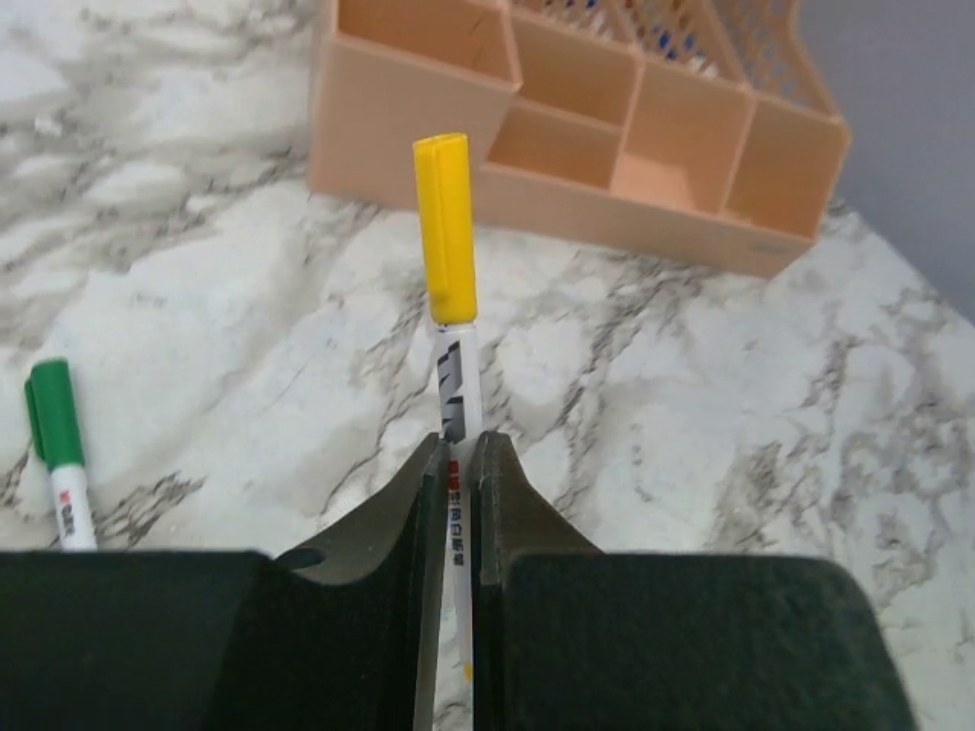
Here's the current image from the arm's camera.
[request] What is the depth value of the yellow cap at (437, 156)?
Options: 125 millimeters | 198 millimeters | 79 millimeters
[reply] 125 millimeters
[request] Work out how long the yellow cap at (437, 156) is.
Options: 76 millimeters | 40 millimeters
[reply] 40 millimeters
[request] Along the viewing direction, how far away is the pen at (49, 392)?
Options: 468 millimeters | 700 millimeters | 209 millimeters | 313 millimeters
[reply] 209 millimeters
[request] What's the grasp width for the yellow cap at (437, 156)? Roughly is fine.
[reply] 11 millimeters
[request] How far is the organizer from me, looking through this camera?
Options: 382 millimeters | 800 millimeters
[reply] 382 millimeters
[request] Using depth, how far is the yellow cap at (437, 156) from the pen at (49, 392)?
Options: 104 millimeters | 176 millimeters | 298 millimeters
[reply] 176 millimeters
